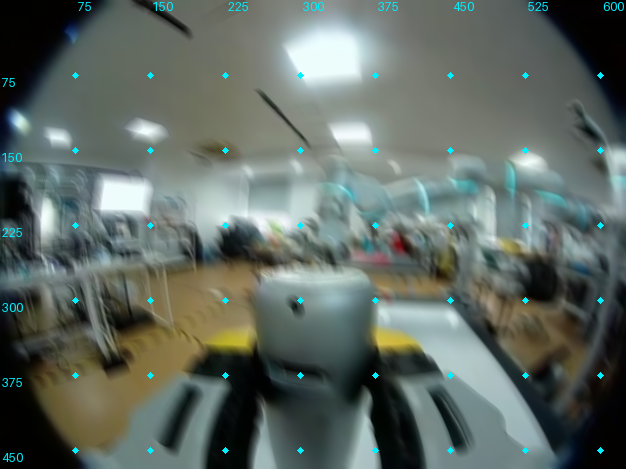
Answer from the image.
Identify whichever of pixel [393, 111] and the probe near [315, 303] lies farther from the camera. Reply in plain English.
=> Pixel [393, 111] lies farther out.
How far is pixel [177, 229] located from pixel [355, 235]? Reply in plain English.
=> It comes to 444 centimetres.
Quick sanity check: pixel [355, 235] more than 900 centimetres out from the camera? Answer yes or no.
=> no
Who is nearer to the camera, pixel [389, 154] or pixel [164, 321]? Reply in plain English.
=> Going with pixel [164, 321].
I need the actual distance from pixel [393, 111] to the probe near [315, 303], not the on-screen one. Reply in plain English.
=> Estimated: 298 centimetres.
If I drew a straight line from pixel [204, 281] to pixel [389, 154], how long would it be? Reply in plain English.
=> My estimate is 423 centimetres.
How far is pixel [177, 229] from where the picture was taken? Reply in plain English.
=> About 419 centimetres from the camera.
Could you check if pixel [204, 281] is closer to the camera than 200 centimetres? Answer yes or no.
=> no
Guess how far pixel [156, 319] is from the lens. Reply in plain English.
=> Roughly 161 centimetres from the viewpoint.
